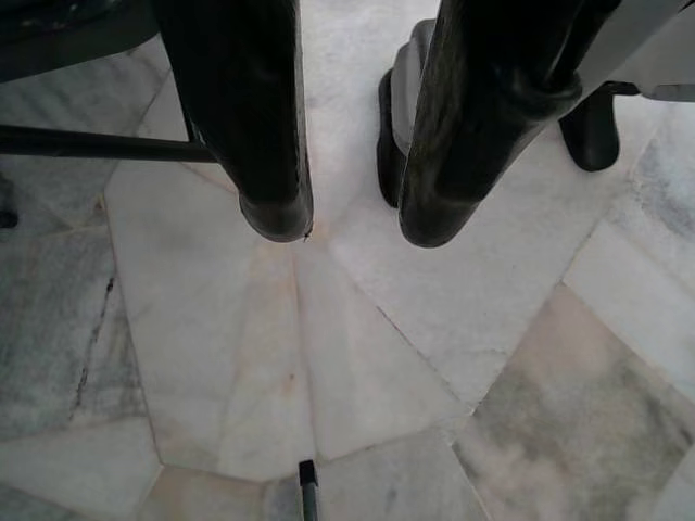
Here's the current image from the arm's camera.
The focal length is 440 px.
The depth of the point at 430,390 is 65.5 centimeters.
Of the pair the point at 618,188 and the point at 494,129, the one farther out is the point at 618,188.
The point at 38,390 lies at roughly 63.6 centimeters from the camera.
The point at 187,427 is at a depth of 63.9 centimeters.
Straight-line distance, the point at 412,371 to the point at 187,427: 33.9 centimeters.
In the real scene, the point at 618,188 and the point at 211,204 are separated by 60.3 centimeters, point to point.
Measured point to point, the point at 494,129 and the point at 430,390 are 64.2 centimeters apart.
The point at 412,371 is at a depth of 64.9 centimeters.
